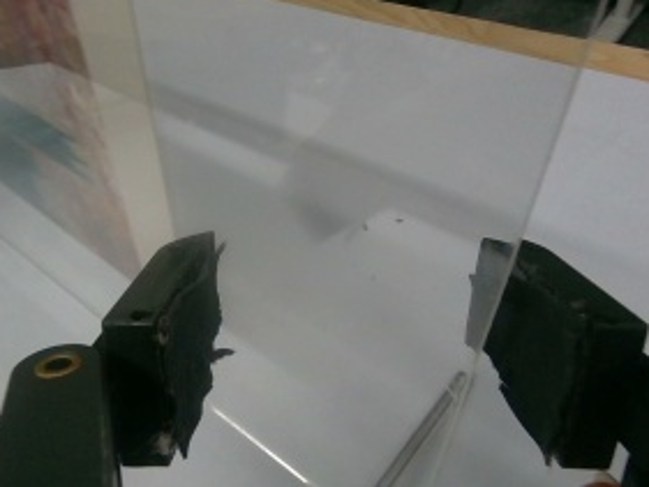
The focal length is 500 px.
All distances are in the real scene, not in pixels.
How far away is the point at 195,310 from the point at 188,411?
0.017m

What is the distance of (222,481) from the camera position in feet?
0.598

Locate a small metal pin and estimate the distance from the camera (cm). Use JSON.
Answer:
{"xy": [414, 446], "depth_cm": 18.4}

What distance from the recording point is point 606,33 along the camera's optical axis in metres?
1.423

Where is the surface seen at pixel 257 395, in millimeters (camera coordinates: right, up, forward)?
(-27, -62, 203)

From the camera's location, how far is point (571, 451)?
0.240ft

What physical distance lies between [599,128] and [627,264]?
0.097m

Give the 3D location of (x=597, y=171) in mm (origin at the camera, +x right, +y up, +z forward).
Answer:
(139, 37, 265)

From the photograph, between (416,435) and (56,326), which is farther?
(56,326)

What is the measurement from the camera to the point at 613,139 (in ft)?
0.917

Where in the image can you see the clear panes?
[352,169]

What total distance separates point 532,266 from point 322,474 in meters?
0.130

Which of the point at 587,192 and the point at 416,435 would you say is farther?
the point at 587,192

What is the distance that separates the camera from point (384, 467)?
18.1 centimetres

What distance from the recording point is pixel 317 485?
179 mm

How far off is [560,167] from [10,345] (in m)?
0.289

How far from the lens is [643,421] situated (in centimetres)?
6.8

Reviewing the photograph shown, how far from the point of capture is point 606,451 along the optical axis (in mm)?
74
